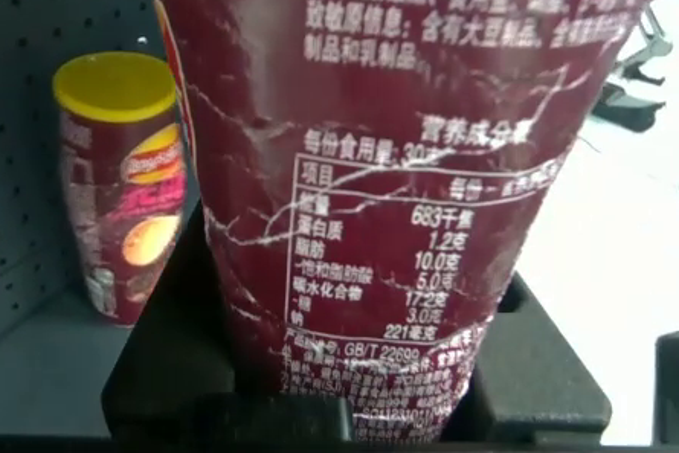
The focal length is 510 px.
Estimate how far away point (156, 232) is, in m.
0.36
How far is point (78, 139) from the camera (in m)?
0.30
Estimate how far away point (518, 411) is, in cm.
6.7
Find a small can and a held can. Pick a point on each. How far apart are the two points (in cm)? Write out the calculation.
Small can: pixel (125, 186), depth ~ 32.3 cm
Held can: pixel (408, 133), depth ~ 4.9 cm
Gap across the image ~ 11.6 cm
Depth gap = 32.3 - 4.9 = 27.4 cm
Distance = sqrt(gap across the image**2 + depth gap**2) = sqrt(11.6**2 + 27.4**2) = 29.8 cm
